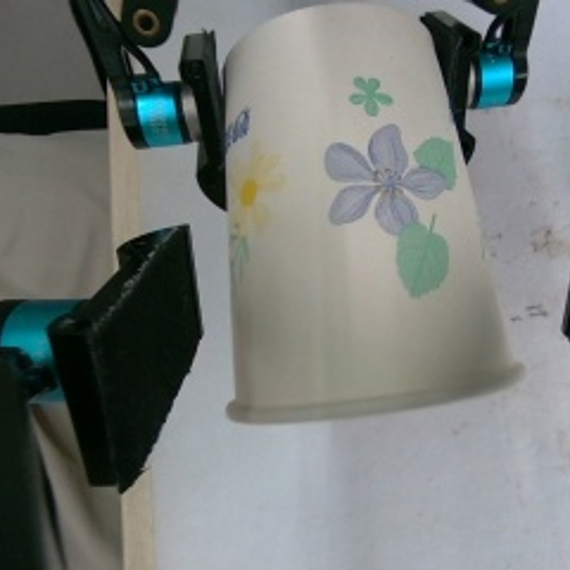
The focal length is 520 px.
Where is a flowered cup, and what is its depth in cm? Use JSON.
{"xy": [369, 319], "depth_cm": 9.3}
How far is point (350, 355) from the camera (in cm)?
9.2
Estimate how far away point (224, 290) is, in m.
0.215
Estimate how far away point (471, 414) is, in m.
0.207
